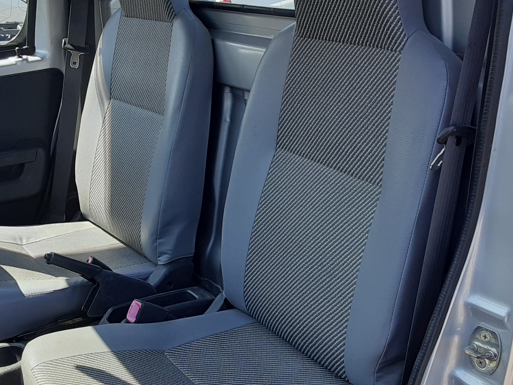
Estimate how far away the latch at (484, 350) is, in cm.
95.0
